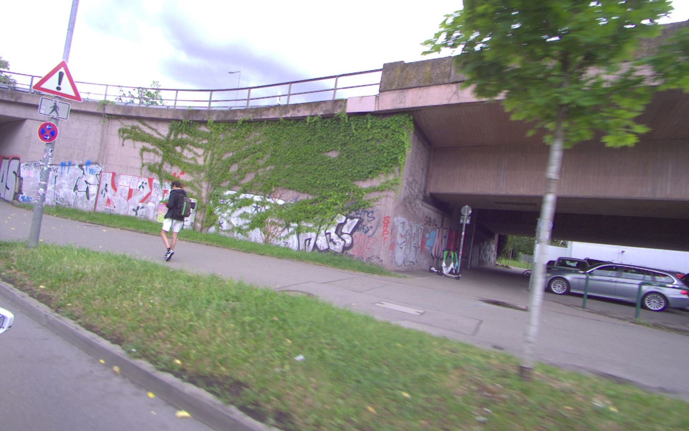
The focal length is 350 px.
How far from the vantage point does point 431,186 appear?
1577cm

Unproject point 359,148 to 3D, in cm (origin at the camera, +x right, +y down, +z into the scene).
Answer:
(52, -277, 1336)

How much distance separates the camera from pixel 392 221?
1265cm

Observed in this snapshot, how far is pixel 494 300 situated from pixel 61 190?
21.4 metres

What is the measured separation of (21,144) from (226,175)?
12.3 meters

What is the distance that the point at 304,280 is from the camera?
842cm

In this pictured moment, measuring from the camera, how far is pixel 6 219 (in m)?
12.0

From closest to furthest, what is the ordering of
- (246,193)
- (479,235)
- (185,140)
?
(246,193) → (185,140) → (479,235)

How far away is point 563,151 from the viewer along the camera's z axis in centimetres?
332

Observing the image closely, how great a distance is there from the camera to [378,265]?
1265 cm

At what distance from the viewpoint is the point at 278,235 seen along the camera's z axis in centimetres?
1503

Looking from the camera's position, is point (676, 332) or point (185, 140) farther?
point (185, 140)

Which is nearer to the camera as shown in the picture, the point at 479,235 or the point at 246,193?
the point at 246,193

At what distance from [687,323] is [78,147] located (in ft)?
85.8

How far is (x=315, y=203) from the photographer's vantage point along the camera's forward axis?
14.2 metres

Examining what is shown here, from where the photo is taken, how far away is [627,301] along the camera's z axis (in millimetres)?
12239

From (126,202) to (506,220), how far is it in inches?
947

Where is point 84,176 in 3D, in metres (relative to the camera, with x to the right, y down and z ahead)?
(-13.70, -2.48, 18.56)

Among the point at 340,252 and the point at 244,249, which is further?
the point at 340,252

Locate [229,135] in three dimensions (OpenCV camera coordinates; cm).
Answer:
(-544, -403, 1656)

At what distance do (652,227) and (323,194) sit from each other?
20384mm

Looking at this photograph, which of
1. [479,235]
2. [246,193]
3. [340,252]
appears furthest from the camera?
[479,235]

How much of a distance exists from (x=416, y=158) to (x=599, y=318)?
7.82 metres
